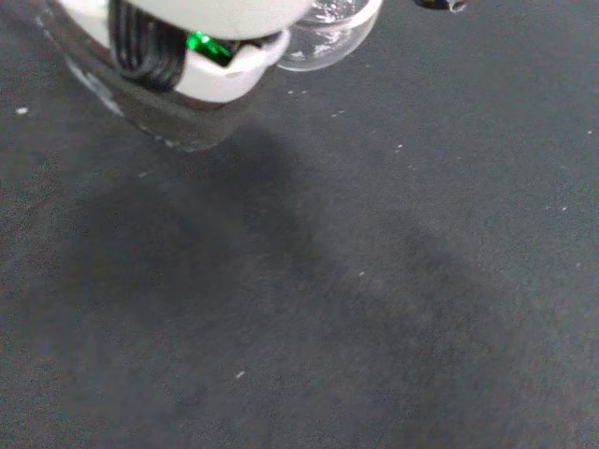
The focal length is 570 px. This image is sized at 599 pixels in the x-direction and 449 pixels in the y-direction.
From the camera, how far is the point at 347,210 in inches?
6.22

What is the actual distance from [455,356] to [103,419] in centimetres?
8.6

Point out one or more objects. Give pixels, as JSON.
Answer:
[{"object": "weighing funnel", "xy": [329, 28]}]

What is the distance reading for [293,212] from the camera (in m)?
0.148

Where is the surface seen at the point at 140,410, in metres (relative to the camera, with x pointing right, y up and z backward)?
(-0.029, -0.033, -0.104)

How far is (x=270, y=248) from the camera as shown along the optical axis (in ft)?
0.453

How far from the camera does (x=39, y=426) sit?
96 millimetres

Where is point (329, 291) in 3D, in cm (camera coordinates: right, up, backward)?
(0.7, -1.6, -13.9)

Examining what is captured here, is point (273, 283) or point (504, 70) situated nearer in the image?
point (273, 283)

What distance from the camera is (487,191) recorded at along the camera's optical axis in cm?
19.4

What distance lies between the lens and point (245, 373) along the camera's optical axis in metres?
0.117

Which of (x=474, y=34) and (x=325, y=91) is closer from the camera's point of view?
(x=325, y=91)

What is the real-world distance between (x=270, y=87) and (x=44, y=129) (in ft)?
0.227

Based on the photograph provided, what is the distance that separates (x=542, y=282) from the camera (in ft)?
0.586

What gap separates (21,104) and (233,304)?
0.065 m

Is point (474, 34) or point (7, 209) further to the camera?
point (474, 34)

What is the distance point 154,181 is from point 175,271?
2.4 centimetres

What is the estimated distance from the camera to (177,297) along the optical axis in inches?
4.71
